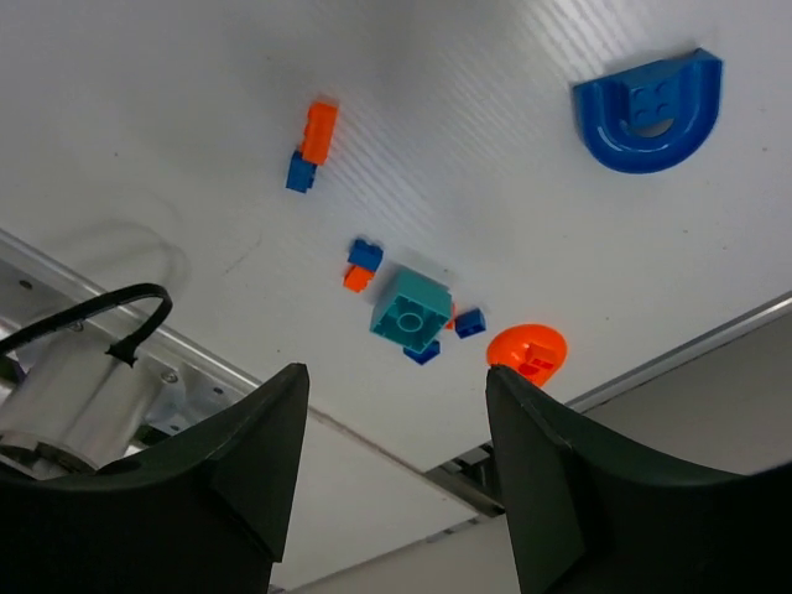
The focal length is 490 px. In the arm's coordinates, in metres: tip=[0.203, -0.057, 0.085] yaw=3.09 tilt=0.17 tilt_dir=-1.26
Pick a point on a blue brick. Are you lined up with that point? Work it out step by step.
Blue brick: at (364, 254)
Spot straight below the gripper: (410, 204)
Gap right in the picture ≈ -0.023 m
Gap up in the picture ≈ -0.024 m
Picture right, in the arm's axes = (cos(yaw), sin(yaw)) = (cos(3.09), sin(3.09)) = (-0.999, 0.052)
Picture up, in the arm's axes = (-sin(yaw), cos(yaw)) = (-0.052, -0.999)
Move = gap right × picture right + gap up × picture up = -0.023 × (-0.999, 0.052) + (-0.024) × (-0.052, -0.999) = (0.024, 0.023) m
Target = tip + move = (0.203, -0.057) + (0.024, 0.023) = (0.227, -0.034) m
Distance to move = √(0.024² + 0.023²) = 0.033 m
Lined up (within 0.02 m)? 0.033 ≥ 0.02, so no
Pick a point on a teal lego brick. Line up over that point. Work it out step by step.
Teal lego brick: at (413, 308)
Spot straight below the gripper: (410, 204)
Gap right in the picture ≈ 0.002 m
Gap up in the picture ≈ -0.048 m
Picture right, in the arm's axes = (cos(yaw), sin(yaw)) = (cos(3.09), sin(3.09)) = (-0.999, 0.052)
Picture up, in the arm's axes = (-sin(yaw), cos(yaw)) = (-0.052, -0.999)
Move = gap right × picture right + gap up × picture up = 0.002 × (-0.999, 0.052) + (-0.048) × (-0.052, -0.999) = (0.000, 0.048) m
Target = tip + move = (0.203, -0.057) + (0.000, 0.048) = (0.203, -0.009) m
Distance to move = √(0.000² + 0.048²) = 0.048 m
Already lined up (within 0.02 m)? 0.048 ≥ 0.02, so no
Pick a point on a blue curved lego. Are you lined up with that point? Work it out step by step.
Blue curved lego: at (677, 89)
Spot straight below the gripper: (410, 204)
Gap right in the picture ≈ 0.098 m
Gap up in the picture ≈ 0.059 m
Picture right, in the arm's axes = (cos(yaw), sin(yaw)) = (cos(3.09), sin(3.09)) = (-0.999, 0.052)
Picture up, in the arm's axes = (-sin(yaw), cos(yaw)) = (-0.052, -0.999)
Move = gap right × picture right + gap up × picture up = 0.098 × (-0.999, 0.052) + 0.059 × (-0.052, -0.999) = (-0.101, -0.054) m
Target = tip + move = (0.203, -0.057) + (-0.101, -0.054) = (0.102, -0.111) m
Distance to move = √((-0.101)² + (-0.054)²) = 0.115 m
Lined up (within 0.02 m)? 0.115 ≥ 0.02, so no
